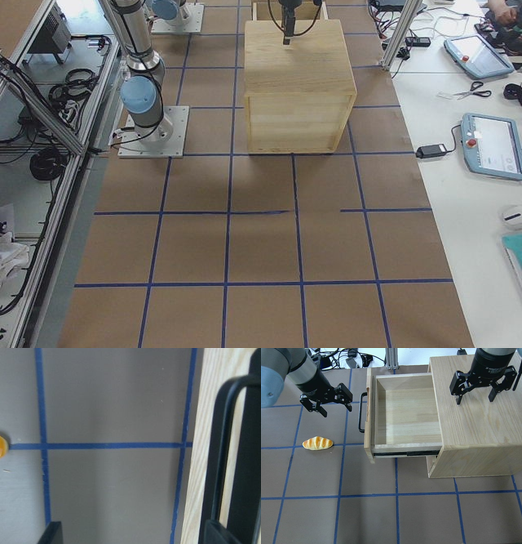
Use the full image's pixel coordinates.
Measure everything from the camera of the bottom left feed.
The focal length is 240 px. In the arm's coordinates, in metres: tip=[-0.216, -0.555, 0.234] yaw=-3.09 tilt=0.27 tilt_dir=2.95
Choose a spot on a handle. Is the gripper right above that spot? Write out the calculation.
Handle: pixel (217, 464)
Spot straight below the gripper: (87, 454)
Offset right in the picture ~ 0.059 m
Offset up in the picture ~ 0.039 m (measured parallel to the ground, though from here the point appears below the landing spot)
Picture right, in the arm's axes = (cos(yaw), sin(yaw)) = (cos(-3.09), sin(-3.09)) = (-0.999, -0.052)
Picture up, in the arm's axes = (-sin(yaw), cos(yaw)) = (0.052, -0.999)
Move = offset right * picture right + offset up * picture up = 0.059 * (-0.999, -0.052) + 0.039 * (0.052, -0.999) = (-0.057, -0.042) m
Goal = tip + move = (-0.216, -0.555) + (-0.057, -0.042) = (-0.273, -0.597) m
Length of the move = sqrt((-0.057)**2 + (-0.042)**2) = 0.071 m
Lined up (within 0.02 m)? 0.071 >= 0.02, so no
